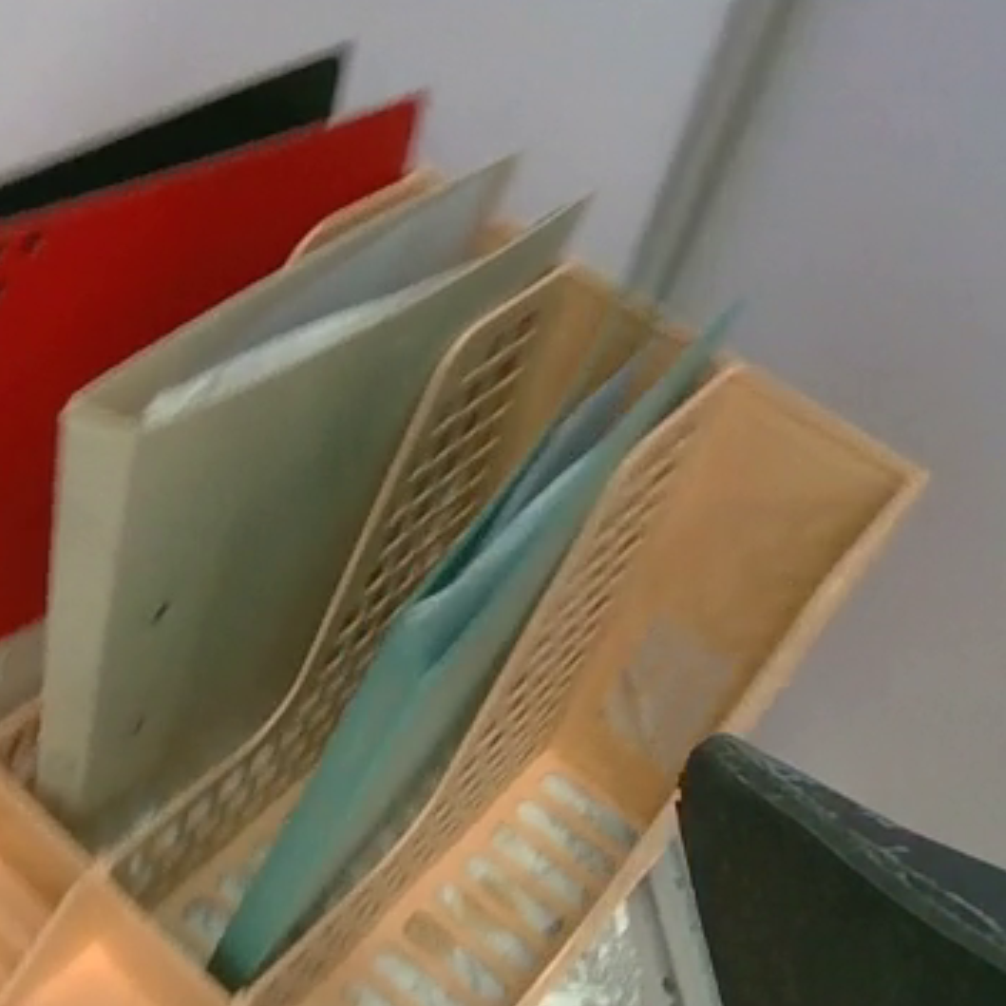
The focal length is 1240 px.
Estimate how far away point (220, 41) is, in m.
0.631
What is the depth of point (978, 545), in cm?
48.8
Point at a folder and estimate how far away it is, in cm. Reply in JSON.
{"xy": [235, 437], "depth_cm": 39.0}
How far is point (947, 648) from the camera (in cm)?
50.3
